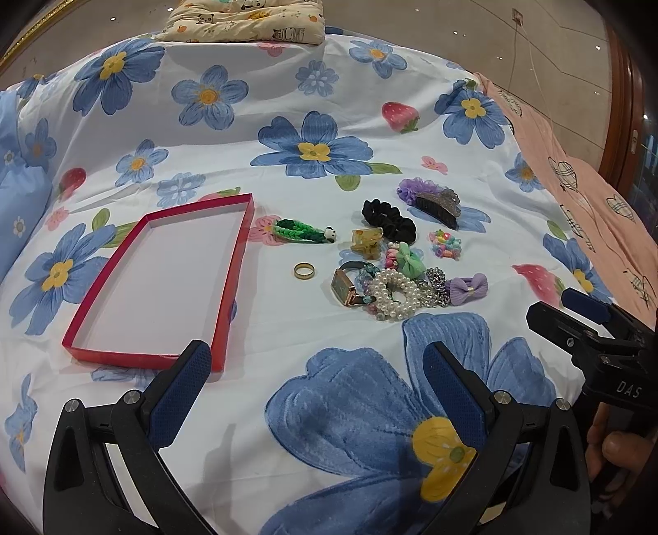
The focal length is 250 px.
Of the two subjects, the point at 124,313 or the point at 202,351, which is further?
the point at 124,313

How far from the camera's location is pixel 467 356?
0.182 m

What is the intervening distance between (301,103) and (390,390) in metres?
0.634

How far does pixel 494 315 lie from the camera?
8.18 inches

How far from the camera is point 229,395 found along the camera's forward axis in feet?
0.509

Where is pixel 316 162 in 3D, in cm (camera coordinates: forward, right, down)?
(51.7, -0.3, -23.5)

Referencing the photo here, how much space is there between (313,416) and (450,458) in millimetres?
103

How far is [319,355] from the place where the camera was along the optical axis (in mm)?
187

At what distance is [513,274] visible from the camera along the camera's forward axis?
26.9 centimetres

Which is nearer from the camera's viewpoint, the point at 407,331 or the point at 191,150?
the point at 407,331

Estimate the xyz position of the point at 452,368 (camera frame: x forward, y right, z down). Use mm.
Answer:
(83, 53, 38)

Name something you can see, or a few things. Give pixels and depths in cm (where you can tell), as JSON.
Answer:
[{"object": "empty red tray", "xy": [236, 263], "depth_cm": 27.3}, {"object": "lilac bow", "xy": [469, 288], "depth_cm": 23.6}, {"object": "pearl bracelet", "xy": [394, 294]}, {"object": "gold ring", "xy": [304, 271]}, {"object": "green braided band", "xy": [302, 231]}, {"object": "panda-print cushion", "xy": [243, 20]}]

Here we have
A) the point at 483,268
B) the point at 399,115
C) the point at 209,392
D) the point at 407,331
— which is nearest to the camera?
the point at 209,392

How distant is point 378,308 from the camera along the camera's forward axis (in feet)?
0.775

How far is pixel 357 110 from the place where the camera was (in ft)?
1.891

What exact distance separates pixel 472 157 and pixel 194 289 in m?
0.734

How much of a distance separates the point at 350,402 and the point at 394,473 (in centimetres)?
6.1

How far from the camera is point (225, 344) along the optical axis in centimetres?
20.6
